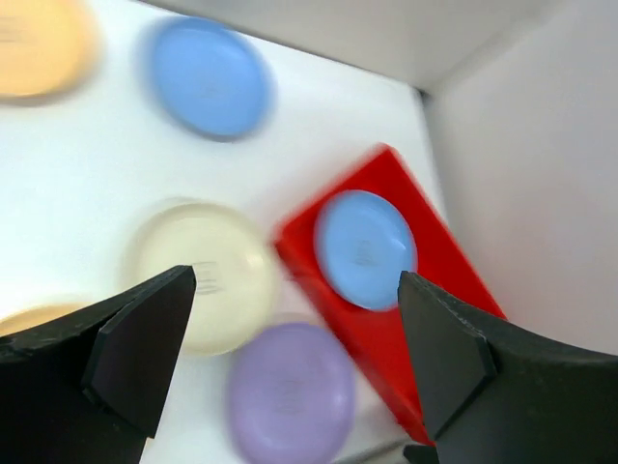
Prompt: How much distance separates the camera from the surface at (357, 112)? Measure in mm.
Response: around 757 mm

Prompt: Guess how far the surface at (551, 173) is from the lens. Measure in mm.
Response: around 696 mm

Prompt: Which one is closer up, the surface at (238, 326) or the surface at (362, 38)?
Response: the surface at (238, 326)

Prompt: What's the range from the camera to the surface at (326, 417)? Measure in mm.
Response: around 543 mm

